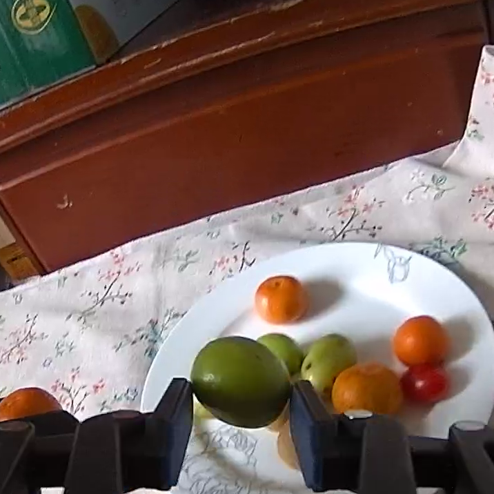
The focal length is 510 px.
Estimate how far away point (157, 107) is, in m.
0.372
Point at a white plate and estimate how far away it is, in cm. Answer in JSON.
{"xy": [465, 303], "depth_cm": 27.3}
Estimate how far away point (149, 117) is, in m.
0.378
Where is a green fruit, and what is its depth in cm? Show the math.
Location: (241, 381)
Opposite edges: (234, 426), (252, 339)
Size in the image = sqrt((252 - 234)**2 + (426 - 339)**2) = 89 px
Physical size ~ 2.6 cm
Distance from the camera = focal length * physical size / size in the image = 510 * 2.6 / 89 = 14.9 cm
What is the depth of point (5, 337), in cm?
43.5
